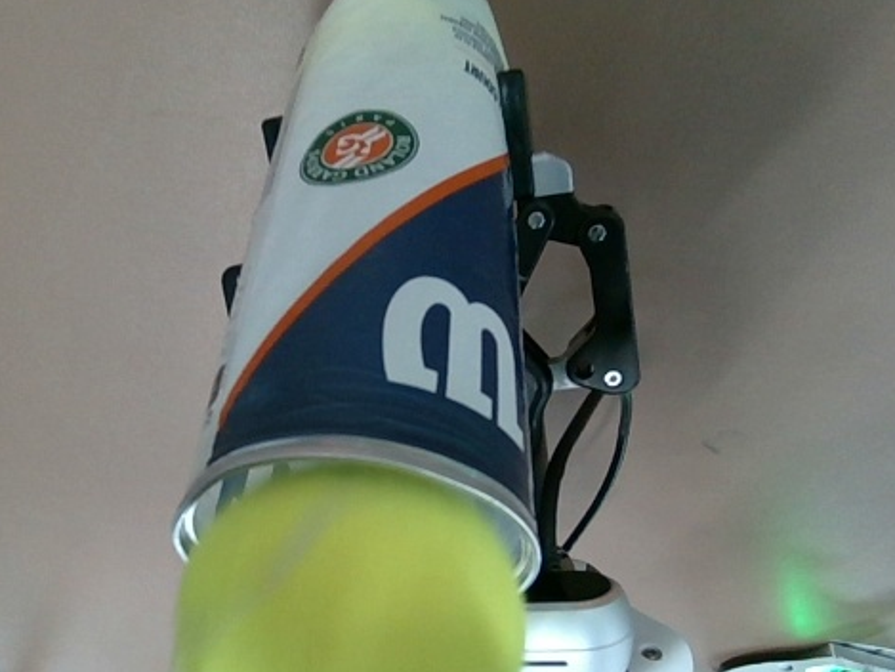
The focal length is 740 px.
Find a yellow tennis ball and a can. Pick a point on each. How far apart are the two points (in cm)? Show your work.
Yellow tennis ball: at (353, 617), depth ≈ 11.3 cm
Can: at (376, 321), depth ≈ 14.0 cm
Gap across the image ≈ 4.9 cm
Depth gap = 14.0 - 11.3 = 2.7 cm
Straight-line distance = √(gap across the image² + depth gap²) = √(4.9² + 2.7²) = 5.6 cm
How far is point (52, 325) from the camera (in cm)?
44.6
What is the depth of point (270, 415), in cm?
13.1
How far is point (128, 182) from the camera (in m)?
0.353
